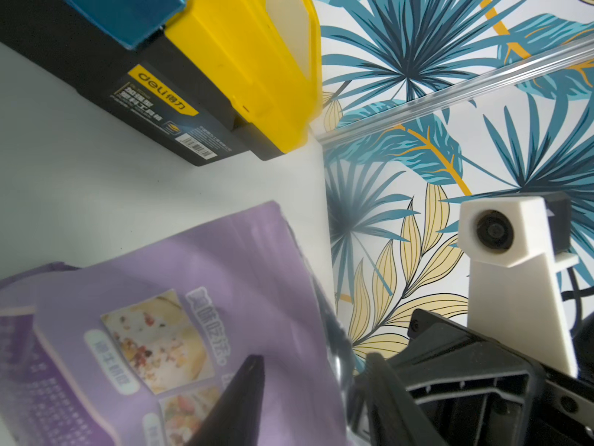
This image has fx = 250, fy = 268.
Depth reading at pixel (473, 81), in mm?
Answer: 585
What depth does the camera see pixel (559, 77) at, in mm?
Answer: 520
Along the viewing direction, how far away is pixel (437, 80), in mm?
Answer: 588
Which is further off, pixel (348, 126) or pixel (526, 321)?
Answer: pixel (348, 126)
